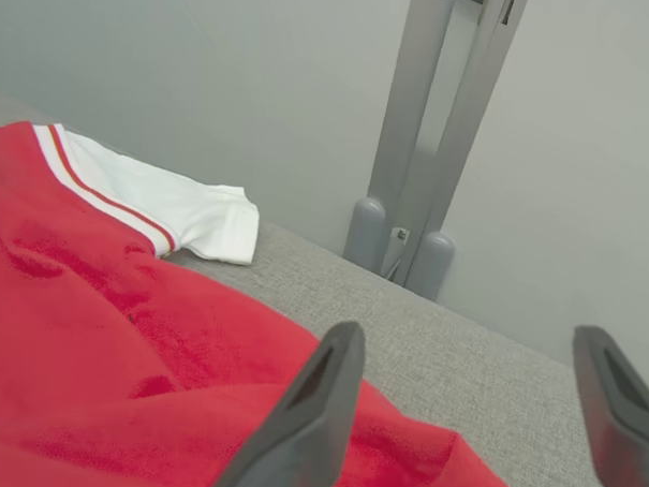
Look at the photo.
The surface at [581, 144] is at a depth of 0.47 m.
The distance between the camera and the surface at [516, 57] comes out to 0.47 m.
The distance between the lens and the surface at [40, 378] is 0.23 m.
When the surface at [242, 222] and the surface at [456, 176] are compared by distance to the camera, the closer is the surface at [242, 222].
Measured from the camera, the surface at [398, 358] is 0.28 m away.
